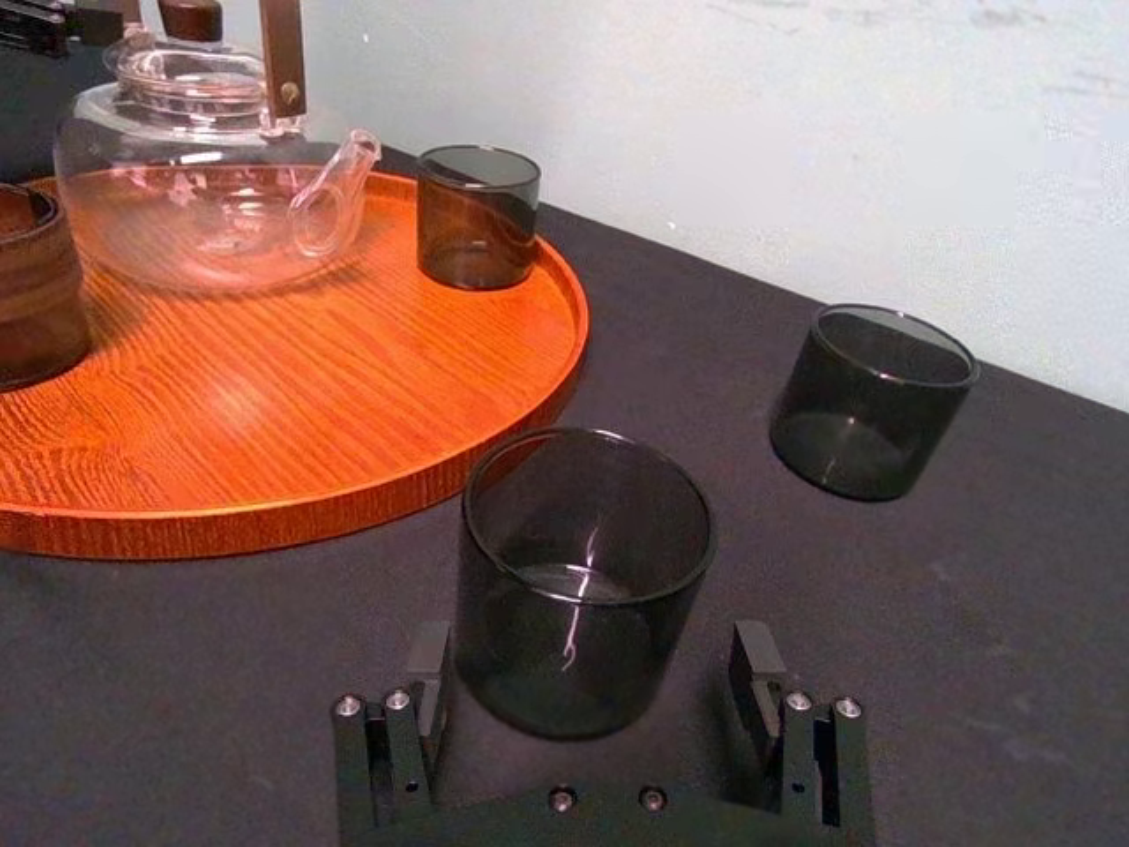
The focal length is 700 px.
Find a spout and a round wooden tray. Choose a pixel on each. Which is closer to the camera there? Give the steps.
Spout: at (327, 210), depth ~ 32.8 cm
Round wooden tray: at (224, 424), depth ~ 26.6 cm
Comparison: 26.6 < 32.8
Closer to the camera: round wooden tray
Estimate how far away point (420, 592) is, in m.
0.220
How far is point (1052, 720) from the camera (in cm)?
21.0
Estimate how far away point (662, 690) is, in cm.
20.2
